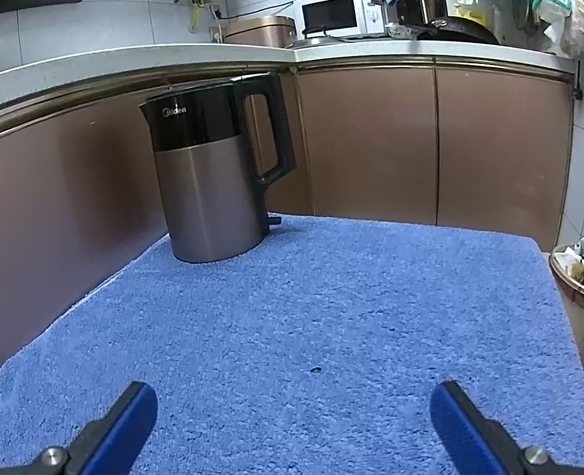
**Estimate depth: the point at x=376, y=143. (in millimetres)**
1051 mm

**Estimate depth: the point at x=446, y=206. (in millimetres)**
1039 mm

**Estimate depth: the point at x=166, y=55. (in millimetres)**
536 mm

